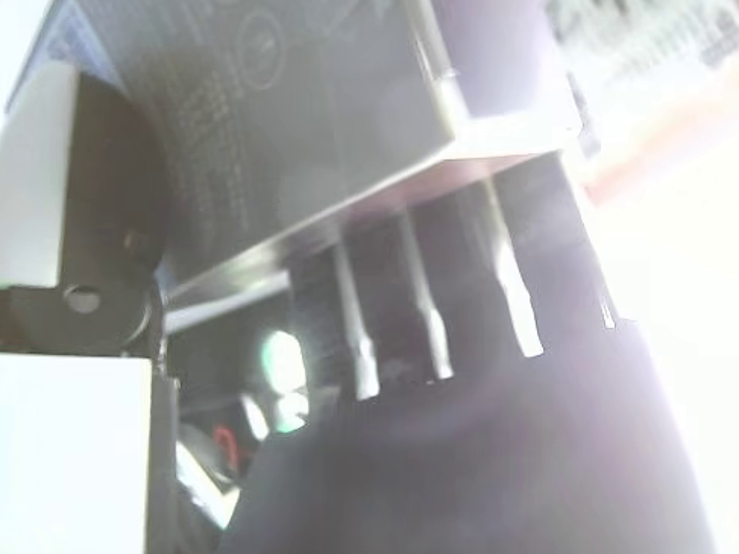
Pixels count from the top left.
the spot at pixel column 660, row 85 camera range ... 7 in
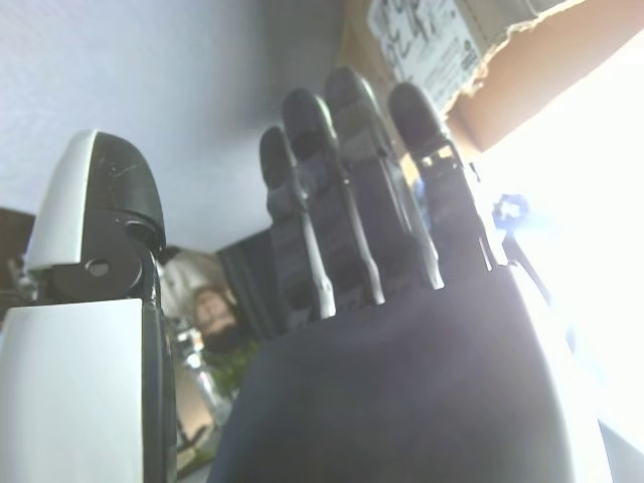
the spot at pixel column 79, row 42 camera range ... 8 in
